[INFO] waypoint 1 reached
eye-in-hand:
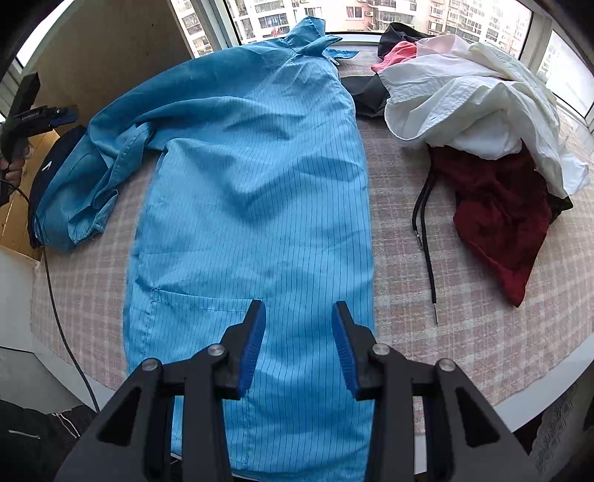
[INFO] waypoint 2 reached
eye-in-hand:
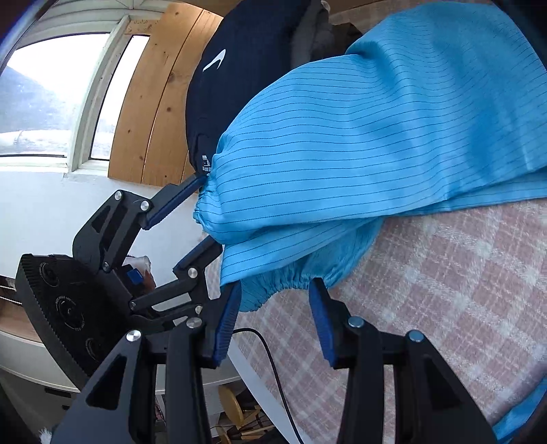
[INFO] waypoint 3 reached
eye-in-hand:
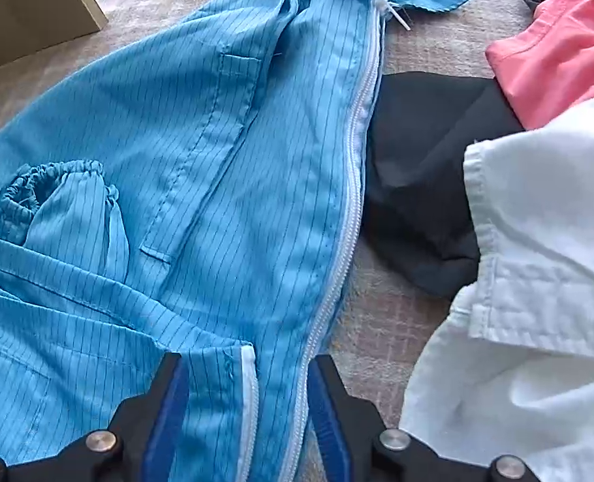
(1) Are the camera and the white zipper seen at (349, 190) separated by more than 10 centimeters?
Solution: yes
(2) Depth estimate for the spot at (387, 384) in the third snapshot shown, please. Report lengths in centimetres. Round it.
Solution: 16
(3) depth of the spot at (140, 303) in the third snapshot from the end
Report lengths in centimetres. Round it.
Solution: 20
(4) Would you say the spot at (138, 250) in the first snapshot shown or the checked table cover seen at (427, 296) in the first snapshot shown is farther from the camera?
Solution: spot at (138, 250) in the first snapshot shown
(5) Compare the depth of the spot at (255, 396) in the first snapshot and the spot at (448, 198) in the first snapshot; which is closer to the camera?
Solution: spot at (255, 396) in the first snapshot
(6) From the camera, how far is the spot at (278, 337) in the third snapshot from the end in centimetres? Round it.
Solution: 18
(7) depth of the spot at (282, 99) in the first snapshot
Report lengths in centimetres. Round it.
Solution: 28
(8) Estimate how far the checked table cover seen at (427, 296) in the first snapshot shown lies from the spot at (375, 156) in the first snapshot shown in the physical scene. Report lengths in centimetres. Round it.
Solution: 17
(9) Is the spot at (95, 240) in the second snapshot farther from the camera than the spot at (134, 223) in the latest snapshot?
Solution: no
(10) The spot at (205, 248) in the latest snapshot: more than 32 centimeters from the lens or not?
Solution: no
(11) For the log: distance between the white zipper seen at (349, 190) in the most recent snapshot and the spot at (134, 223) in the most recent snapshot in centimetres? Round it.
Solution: 11
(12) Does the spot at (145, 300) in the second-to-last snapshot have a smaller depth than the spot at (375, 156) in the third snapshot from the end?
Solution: yes
